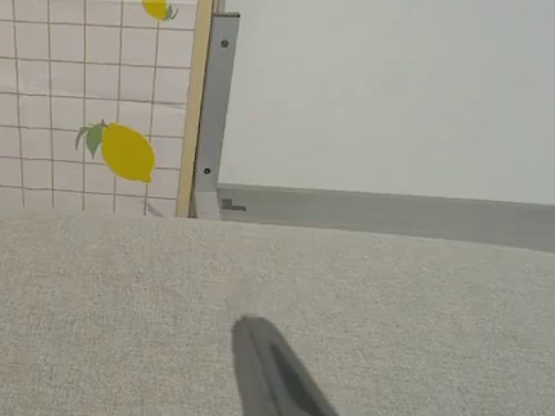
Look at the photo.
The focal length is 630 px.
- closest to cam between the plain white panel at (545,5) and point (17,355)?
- It's point (17,355).
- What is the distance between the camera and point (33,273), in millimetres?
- Roughly 361 millimetres from the viewpoint.
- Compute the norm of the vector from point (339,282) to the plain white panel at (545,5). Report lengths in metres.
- Best guess: 0.862 metres.
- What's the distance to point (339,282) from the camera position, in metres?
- It's 0.418 metres away.
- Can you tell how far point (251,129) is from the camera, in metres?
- Its depth is about 1.156 metres.
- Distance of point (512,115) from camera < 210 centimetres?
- yes
